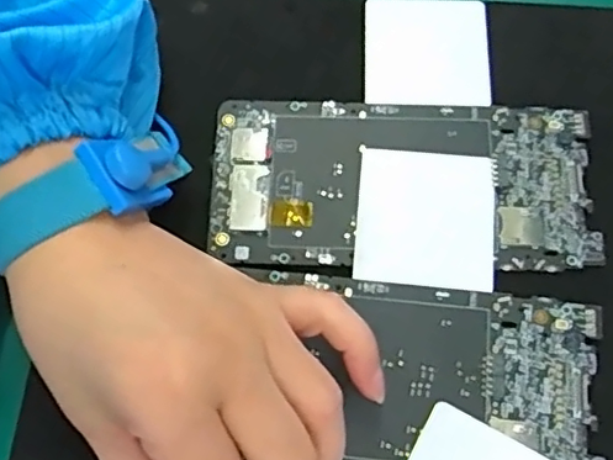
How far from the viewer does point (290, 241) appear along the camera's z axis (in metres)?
0.280

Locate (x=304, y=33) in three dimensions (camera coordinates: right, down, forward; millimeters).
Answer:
(-1, -90, 318)

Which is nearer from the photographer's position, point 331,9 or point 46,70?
point 46,70

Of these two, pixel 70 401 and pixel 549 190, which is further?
pixel 549 190

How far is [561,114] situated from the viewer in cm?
29.4

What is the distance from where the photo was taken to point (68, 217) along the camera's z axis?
8.97 inches

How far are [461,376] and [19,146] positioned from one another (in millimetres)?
175

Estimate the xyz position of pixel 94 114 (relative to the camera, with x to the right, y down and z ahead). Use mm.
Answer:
(-75, -41, 247)

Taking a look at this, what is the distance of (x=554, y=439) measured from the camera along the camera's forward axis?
0.250 m

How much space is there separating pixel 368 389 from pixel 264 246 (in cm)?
7.6

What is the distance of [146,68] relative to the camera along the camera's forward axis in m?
0.280

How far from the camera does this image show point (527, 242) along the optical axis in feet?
0.912

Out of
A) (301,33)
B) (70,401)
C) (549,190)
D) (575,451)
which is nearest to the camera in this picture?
(70,401)

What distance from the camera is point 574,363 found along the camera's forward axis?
0.847 feet

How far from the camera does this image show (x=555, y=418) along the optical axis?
25.2 centimetres

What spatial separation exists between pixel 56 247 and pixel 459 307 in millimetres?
146

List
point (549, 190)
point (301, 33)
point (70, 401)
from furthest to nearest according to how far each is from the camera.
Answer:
point (301, 33), point (549, 190), point (70, 401)

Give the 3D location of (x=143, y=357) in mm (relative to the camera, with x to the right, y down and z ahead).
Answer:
(-47, 36, 201)

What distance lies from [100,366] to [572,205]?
0.629 ft

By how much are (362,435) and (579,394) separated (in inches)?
3.19

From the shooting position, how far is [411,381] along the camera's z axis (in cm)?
25.7

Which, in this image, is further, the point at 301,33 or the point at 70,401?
the point at 301,33

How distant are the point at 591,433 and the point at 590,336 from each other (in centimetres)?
3.5
